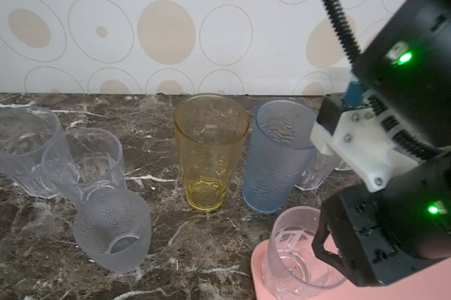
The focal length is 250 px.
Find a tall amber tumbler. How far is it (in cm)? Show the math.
Position in the image: (205, 150)
Edge pixels: (176, 143), (238, 160)
Apparent size = √((238 − 176)² + (160 − 143)²) = 64 px
Real size ≈ 7.2 cm
Distance = focal length × real size / apparent size = 250 × 7.2 / 64 = 28.1 cm
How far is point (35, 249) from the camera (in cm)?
31.0
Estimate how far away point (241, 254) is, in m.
0.339
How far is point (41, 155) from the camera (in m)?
0.293
